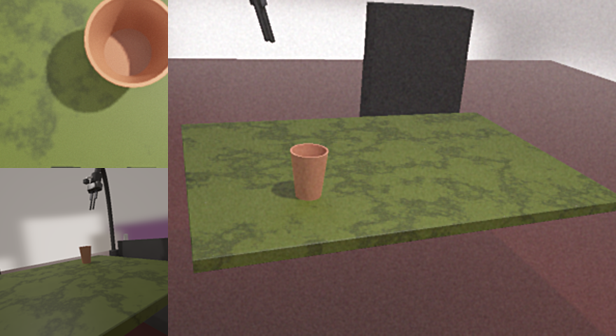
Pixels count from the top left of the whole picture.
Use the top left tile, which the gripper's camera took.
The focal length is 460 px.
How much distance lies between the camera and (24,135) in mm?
501

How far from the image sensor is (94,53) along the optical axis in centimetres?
41.7

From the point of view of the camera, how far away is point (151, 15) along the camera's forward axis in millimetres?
426

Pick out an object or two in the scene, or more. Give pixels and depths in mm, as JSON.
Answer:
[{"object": "cup", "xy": [132, 39], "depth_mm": 494}]

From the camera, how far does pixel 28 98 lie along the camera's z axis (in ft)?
1.647

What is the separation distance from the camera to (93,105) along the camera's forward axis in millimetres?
498

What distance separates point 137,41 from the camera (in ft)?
1.621
